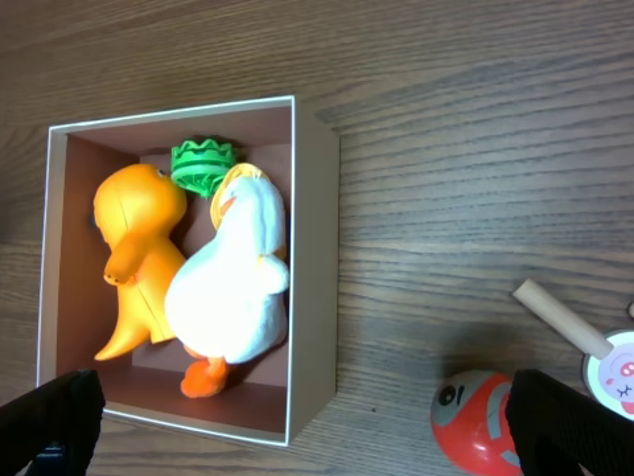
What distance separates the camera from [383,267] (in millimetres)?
306

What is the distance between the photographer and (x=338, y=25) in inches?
12.83

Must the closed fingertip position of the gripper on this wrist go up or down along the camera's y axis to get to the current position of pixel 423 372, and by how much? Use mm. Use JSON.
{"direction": "down", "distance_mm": 56}

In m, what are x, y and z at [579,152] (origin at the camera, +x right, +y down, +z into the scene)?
(0.162, -0.053, 0.270)

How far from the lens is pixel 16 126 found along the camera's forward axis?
439mm

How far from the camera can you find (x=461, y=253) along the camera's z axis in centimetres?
28.9

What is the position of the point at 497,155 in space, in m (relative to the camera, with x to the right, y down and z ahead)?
(0.118, -0.054, 0.285)

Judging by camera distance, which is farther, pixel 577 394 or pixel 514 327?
pixel 514 327

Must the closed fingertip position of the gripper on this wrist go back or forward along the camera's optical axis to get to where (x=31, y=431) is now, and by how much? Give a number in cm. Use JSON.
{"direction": "back", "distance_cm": 2.3}

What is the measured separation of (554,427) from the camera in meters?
0.078

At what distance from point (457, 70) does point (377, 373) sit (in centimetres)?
21.7

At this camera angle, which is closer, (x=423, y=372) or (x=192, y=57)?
(x=423, y=372)

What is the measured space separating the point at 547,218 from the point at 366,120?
13.7 centimetres

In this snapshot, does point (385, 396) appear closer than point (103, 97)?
Yes

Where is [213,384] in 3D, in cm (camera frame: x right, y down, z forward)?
(-6.9, 9.7, 28.3)

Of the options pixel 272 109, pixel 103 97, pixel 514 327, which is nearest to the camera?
pixel 272 109

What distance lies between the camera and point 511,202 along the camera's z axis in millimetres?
281

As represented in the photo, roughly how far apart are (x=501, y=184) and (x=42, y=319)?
12.85 inches

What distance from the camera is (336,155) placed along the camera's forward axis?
12.24 inches

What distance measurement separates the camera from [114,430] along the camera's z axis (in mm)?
376

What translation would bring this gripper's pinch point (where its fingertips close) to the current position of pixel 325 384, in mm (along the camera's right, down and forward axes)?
(10, 63, 192)

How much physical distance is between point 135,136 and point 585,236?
0.310 meters

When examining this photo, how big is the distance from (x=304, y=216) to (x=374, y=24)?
0.550ft

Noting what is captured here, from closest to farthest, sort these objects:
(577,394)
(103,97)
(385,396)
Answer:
(577,394) < (385,396) < (103,97)

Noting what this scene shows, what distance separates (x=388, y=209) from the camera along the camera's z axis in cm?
30.7

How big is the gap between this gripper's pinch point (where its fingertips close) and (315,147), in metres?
0.194

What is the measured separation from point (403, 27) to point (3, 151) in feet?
1.398
